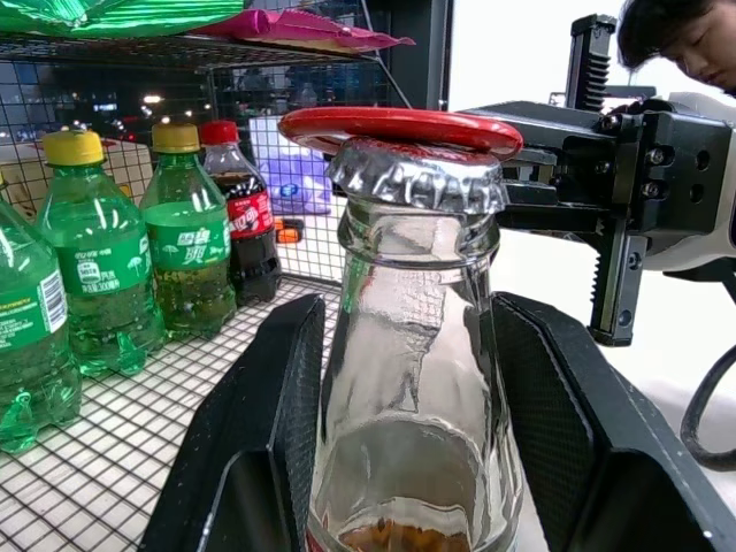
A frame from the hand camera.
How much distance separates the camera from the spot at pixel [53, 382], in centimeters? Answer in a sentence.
Along the camera's viewing axis, the spot at pixel [53, 382] is 24.7cm out.
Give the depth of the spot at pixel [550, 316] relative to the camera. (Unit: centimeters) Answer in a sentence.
In this image, the depth of the spot at pixel [550, 316] is roughly 8.7cm.
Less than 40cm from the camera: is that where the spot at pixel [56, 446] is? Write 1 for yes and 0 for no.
1
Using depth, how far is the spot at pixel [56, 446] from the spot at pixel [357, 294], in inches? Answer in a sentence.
A string stretched from the spot at pixel [56, 446] to the spot at pixel [357, 294] would measure 9.9in.
